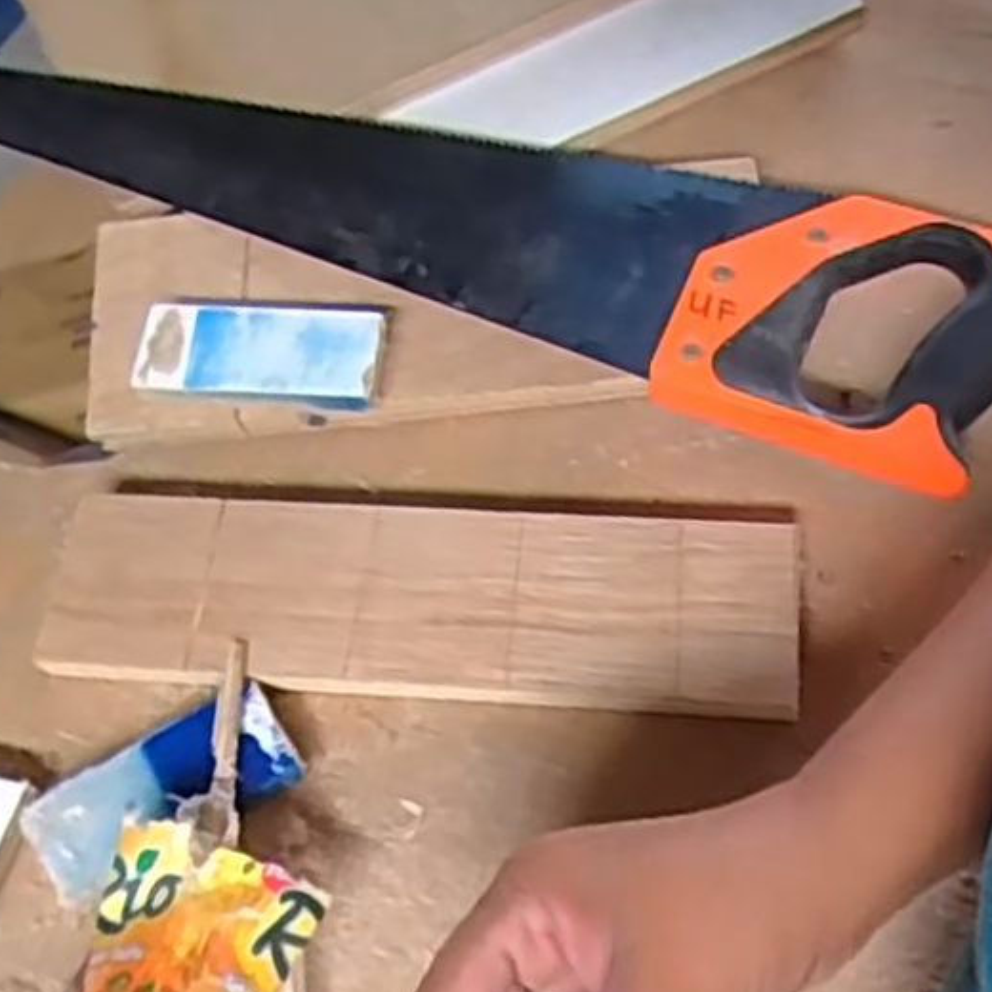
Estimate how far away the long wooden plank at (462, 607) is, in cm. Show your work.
Endpoints: (52, 577), (799, 622)
Actual size ≈ 28.1 cm
Apparent size = √((799 − 52)² + (622 − 577)²) = 748 px
Focal length ≈ 1250 px
Depth = focal length × actual size / apparent size = 1250 × 28.1 / 748 = 47.0 cm
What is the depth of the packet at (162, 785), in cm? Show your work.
Endpoints: (41, 866), (280, 722)
Actual size ≈ 9.7 cm
Apparent size = √((280 − 41)² + (866 − 722)²) = 279 px
Depth = focal length × actual size / apparent size = 1250 × 9.7 / 279 = 43.5 cm
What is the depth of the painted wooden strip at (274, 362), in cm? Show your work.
Endpoints: (137, 347), (382, 357)
Actual size ≈ 9.7 cm
Apparent size = √((382 − 137)² + (357 − 347)²) = 245 px
Depth = focal length × actual size / apparent size = 1250 × 9.7 / 245 = 49.5 cm
